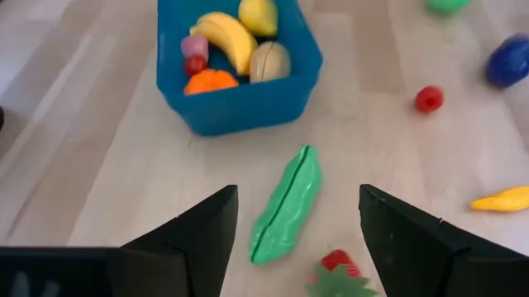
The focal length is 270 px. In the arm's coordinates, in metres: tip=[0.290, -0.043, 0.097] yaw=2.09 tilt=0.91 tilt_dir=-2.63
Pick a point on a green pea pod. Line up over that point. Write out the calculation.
Green pea pod: at (286, 205)
Spot straight below the gripper: (281, 244)
Offset right in the picture ≈ 0.004 m
Offset up in the picture ≈ 0.025 m
Picture right, in the arm's axes = (cos(yaw), sin(yaw)) = (cos(2.09), sin(2.09)) = (-0.496, 0.868)
Picture up, in the arm's axes = (-sin(yaw), cos(yaw)) = (-0.868, -0.496)
Move = offset right * picture right + offset up * picture up = 0.004 * (-0.496, 0.868) + 0.025 * (-0.868, -0.496) = (-0.024, -0.009) m
Target = tip + move = (0.290, -0.043) + (-0.024, -0.009) = (0.266, -0.052) m
Distance to move = sqrt((-0.024)^2 + (-0.009)^2) = 0.026 m
Lined up to begin with (within 0.02 m)? 0.026 >= 0.02, so no
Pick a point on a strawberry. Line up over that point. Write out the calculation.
Strawberry: at (339, 271)
Spot straight below the gripper: (281, 244)
Offset right in the picture ≈ 0.035 m
Offset up in the picture ≈ -0.018 m
Picture right, in the arm's axes = (cos(yaw), sin(yaw)) = (cos(2.09), sin(2.09)) = (-0.496, 0.868)
Picture up, in the arm's axes = (-sin(yaw), cos(yaw)) = (-0.868, -0.496)
Move = offset right * picture right + offset up * picture up = 0.035 * (-0.496, 0.868) + (-0.018) * (-0.868, -0.496) = (-0.002, 0.039) m
Target = tip + move = (0.290, -0.043) + (-0.002, 0.039) = (0.288, -0.004) m
Distance to move = sqrt((-0.002)^2 + 0.039^2) = 0.039 m
Lined up to begin with (within 0.02 m)? 0.039 >= 0.02, so no
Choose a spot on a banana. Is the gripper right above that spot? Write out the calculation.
Banana: at (227, 37)
Spot straight below the gripper: (281, 244)
Offset right in the picture ≈ -0.049 m
Offset up in the picture ≈ 0.198 m
Picture right, in the arm's axes = (cos(yaw), sin(yaw)) = (cos(2.09), sin(2.09)) = (-0.496, 0.868)
Picture up, in the arm's axes = (-sin(yaw), cos(yaw)) = (-0.868, -0.496)
Move = offset right * picture right + offset up * picture up = -0.049 * (-0.496, 0.868) + 0.198 * (-0.868, -0.496) = (-0.148, -0.141) m
Target = tip + move = (0.290, -0.043) + (-0.148, -0.141) = (0.142, -0.184) m
Distance to move = sqrt((-0.148)^2 + (-0.141)^2) = 0.204 m
Lined up (within 0.02 m)? 0.204 >= 0.02, so no
